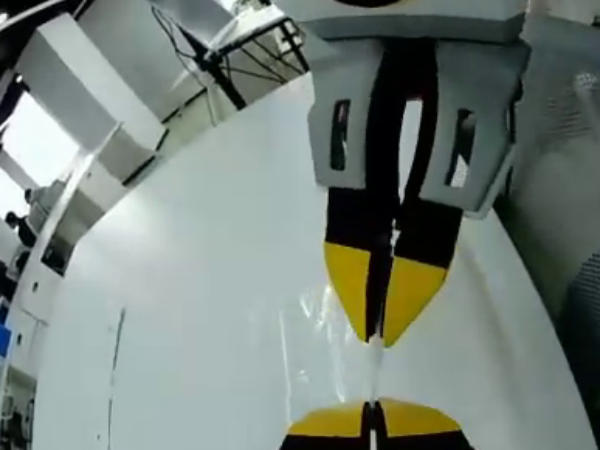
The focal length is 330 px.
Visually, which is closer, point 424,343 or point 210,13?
point 424,343

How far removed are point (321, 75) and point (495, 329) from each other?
0.678ft

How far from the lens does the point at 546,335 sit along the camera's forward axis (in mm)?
172

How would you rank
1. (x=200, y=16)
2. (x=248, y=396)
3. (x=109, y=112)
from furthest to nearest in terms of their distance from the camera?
(x=109, y=112), (x=200, y=16), (x=248, y=396)

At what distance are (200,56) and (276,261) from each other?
76.6 centimetres

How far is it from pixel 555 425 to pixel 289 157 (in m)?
0.464

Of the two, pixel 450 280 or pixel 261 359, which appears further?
pixel 261 359

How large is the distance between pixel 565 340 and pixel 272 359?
25.9cm

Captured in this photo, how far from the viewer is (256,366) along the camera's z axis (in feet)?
0.990

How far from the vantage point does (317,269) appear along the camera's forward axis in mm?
332

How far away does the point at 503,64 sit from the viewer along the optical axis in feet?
0.261

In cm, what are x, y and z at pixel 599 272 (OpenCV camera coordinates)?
(20.5, 3.0, 15.5)

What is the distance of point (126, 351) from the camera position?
45.5 cm

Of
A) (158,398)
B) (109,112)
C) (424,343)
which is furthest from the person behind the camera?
(109,112)

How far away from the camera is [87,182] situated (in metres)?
2.774

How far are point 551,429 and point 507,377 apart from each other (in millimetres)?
52

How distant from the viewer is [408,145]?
36.5cm

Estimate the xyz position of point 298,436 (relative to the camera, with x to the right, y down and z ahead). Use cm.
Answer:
(-0.3, 5.7, 7.6)

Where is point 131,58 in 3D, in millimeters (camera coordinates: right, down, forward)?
(-2629, -2451, 3952)

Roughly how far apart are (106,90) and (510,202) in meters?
4.779

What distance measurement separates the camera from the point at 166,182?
0.758 m

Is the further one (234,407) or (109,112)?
(109,112)

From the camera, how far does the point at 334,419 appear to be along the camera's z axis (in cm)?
8.4
